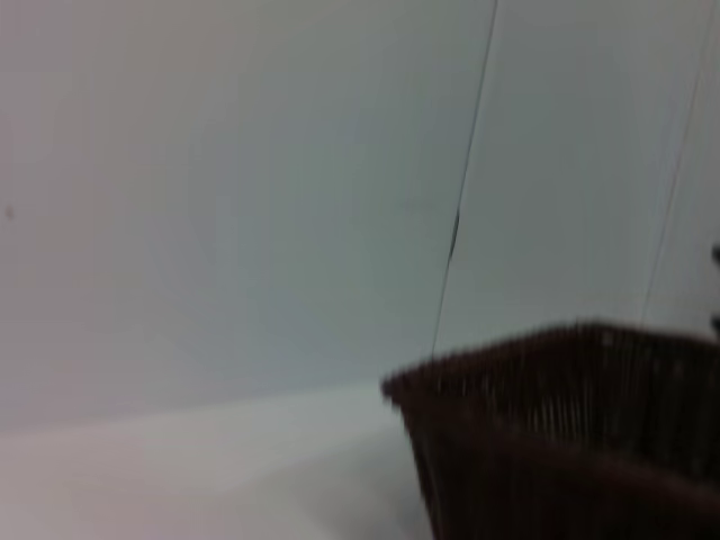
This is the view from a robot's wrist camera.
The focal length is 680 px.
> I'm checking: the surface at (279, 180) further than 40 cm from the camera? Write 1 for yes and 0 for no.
1
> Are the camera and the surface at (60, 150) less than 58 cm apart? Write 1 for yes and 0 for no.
1
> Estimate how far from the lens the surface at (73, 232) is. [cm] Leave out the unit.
42.8
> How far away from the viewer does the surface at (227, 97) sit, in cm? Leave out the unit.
45.7
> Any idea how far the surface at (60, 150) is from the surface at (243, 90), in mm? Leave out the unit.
123
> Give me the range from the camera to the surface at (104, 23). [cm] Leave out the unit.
40.5
